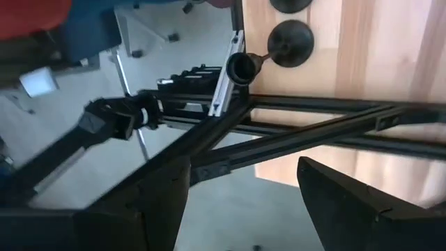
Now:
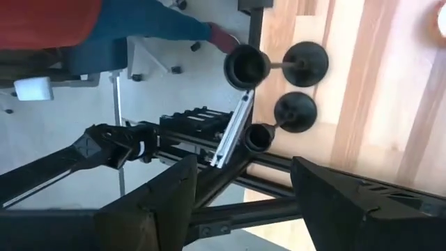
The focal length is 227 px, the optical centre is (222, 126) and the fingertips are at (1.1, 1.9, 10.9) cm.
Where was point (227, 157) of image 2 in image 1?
[224, 105]
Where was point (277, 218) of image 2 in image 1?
[278, 152]
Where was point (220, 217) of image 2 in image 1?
[217, 158]
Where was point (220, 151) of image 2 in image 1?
[216, 100]
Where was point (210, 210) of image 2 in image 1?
[207, 153]
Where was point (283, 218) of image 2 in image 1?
[285, 152]
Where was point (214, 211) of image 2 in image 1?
[211, 153]
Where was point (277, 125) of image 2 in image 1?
[267, 56]
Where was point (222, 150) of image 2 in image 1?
[218, 99]
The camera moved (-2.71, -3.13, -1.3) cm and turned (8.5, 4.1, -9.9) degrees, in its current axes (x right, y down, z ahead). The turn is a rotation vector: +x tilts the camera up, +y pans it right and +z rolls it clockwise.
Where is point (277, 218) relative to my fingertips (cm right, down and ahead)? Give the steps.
Same point in image 1: (278, 152)
Lens distortion: small
With the camera's turn undone = (278, 152) rotated by (-8.5, -4.1, 9.9) degrees = (254, 194)
Parallax in y = 194 − 218 = -24 px
Pixels from centre = 194 − 126 = 68 px
Depth = (focal length × move down − pixels from centre × move ahead) ÷ parallax = (227 × (-3.13) − 68 × (-1.3)) ÷ (-24) = (-710.51 − (-88.4)) ÷ (-24) = -622.11 ÷ (-24) = 25.9 cm
Right of the camera = (x − centre x) × depth ÷ focal length = (277 − 222) × 25.9 ÷ 227 = 6.3 cm
Down from the camera = (y − centre y) × depth ÷ focal length = (218 − 126) × 25.9 ÷ 227 = 10.5 cm
From the fingertips = (right, down, depth) − fingertips = (6.3, 10.5, 25.9) − (1.1, 1.9, 10.9) = (5.2, 8.6, 15.0) cm
Between the fingers? no
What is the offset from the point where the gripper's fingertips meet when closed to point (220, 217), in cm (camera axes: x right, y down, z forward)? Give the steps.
Same point in image 1: (217, 158)
Lens distortion: small
With the camera's turn undone = (217, 158) rotated by (-8.5, -4.1, 9.9) degrees = (192, 191)
Parallax in x = 192 − 220 = -28 px
Pixels from centre = 192 − 222 = -30 px
Depth = (focal length × move right − pixels from centre × move ahead) ÷ parallax = (227 × (-2.71) − (-30) × (-1.3)) ÷ (-28) = (-615.17 − 39) ÷ (-28) = -654.17 ÷ (-28) = 23.4 cm
Right of the camera = (x − centre x) × depth ÷ focal length = (220 − 222) × 23.4 ÷ 227 = -0.2 cm
Down from the camera = (y − centre y) × depth ÷ focal length = (217 − 126) × 23.4 ÷ 227 = 9.4 cm
From the fingertips = (right, down, depth) − fingertips = (-0.2, 9.4, 23.4) − (1.1, 1.9, 10.9) = (-1.3, 7.5, 12.5) cm
Between the fingers? no
